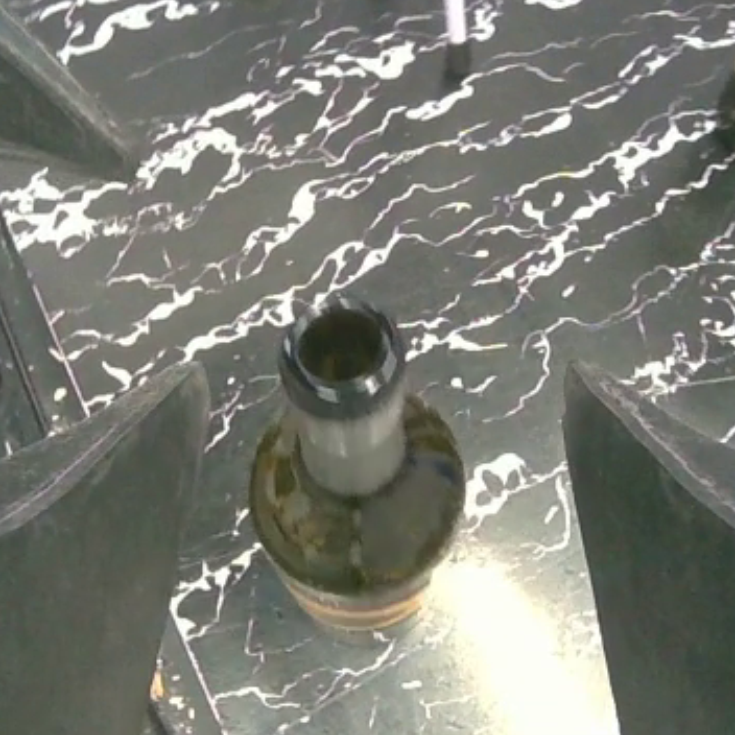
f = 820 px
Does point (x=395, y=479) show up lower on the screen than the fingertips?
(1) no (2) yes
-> (2) yes
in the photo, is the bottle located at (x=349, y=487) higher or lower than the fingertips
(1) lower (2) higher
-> (1) lower
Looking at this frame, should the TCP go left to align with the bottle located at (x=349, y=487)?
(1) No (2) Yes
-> (2) Yes
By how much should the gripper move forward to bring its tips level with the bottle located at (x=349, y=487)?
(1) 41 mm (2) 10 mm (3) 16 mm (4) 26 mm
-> (4) 26 mm
